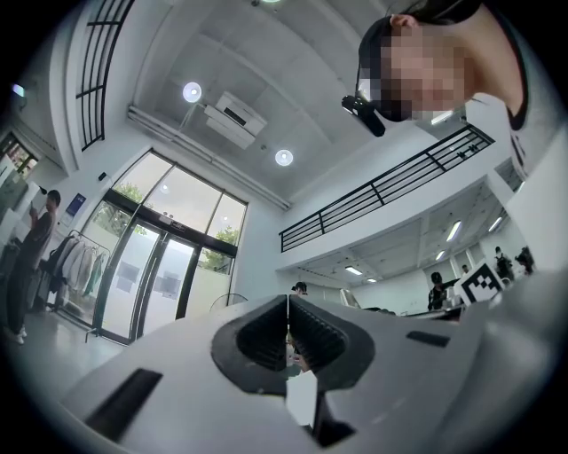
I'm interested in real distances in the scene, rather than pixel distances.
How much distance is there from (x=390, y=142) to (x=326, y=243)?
369.3cm

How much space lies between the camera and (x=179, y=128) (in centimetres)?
284.3

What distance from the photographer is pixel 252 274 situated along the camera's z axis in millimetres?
3395

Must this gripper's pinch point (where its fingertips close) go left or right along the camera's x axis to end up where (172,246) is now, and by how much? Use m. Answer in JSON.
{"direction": "left", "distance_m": 2.571}

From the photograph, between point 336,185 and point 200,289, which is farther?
point 336,185

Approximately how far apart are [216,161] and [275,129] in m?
2.193

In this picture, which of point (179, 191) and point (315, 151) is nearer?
point (179, 191)

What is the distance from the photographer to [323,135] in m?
3.994

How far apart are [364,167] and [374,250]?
2465 millimetres

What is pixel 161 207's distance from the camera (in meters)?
2.563

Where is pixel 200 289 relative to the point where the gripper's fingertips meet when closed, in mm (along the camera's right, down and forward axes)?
(-1925, 1358, 2431)

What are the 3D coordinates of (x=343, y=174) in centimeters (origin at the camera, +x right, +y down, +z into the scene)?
(184.9, -167.6, 389.3)

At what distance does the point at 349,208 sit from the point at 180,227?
418.5 centimetres

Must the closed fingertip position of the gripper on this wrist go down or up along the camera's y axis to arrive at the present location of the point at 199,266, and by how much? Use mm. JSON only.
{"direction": "down", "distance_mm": 881}

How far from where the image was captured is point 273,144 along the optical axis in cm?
426.3

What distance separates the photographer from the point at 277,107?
10.921 ft

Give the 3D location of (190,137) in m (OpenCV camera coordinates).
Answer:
(-3.120, -2.923, 3.350)

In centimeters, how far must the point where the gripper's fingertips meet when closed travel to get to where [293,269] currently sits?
464.0

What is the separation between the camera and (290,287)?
4.090 meters

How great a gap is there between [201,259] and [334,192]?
13.221 feet

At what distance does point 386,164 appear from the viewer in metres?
2.905

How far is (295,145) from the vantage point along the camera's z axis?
434.2 centimetres

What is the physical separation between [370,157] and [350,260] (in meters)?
3.259

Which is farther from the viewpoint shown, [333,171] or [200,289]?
[333,171]

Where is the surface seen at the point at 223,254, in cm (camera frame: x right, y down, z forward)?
(-164.4, 72.0, 329.7)
